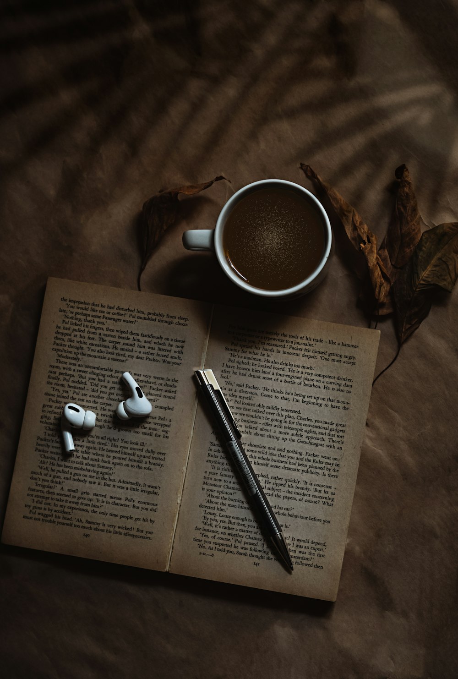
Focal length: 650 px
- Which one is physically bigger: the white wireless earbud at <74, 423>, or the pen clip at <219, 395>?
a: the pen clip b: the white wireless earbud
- a
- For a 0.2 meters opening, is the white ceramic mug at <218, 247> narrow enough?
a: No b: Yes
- b
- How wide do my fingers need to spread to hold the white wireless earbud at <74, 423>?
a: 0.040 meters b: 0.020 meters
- b
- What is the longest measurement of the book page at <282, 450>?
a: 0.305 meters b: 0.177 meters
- b
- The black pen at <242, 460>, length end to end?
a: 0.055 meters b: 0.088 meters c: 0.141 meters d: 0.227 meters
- c
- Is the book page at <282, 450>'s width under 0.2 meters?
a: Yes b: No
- a
